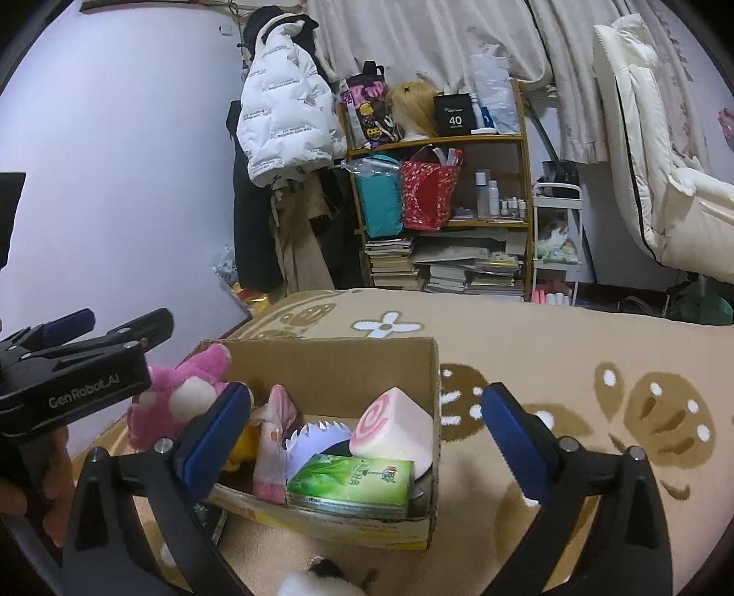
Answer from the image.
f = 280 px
Compute the depth of the pink-swirl cake cushion in camera coordinates. (Unit: cm) Reply in plain English. 18.8 centimetres, roughly.
Which is further off, the point at (311, 496) or the point at (285, 77)? Reply in plain English. That's the point at (285, 77).
Range to the point at (262, 508) (cm)? Reply in plain English. Roughly 13.1 centimetres.
Point to a green tissue pack, then give the depth in cm. (353, 479), 15.1 centimetres
What depth would a depth sensor at the camera report for the cardboard box at (334, 361) (cm)? Reply in plain English. 24.8 centimetres or so.
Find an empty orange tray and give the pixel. I can't tell, because I don't see any empty orange tray.
